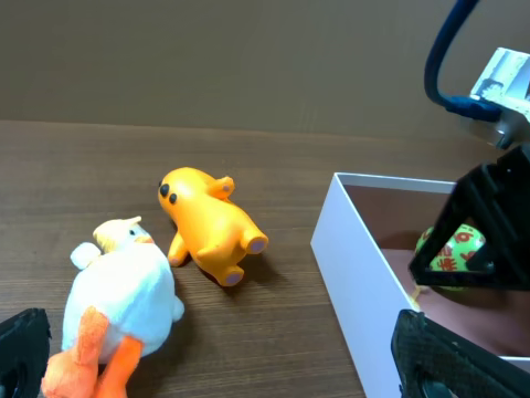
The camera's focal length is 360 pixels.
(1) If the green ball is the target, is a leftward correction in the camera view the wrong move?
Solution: yes
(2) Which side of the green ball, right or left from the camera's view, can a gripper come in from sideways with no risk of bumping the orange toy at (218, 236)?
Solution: right
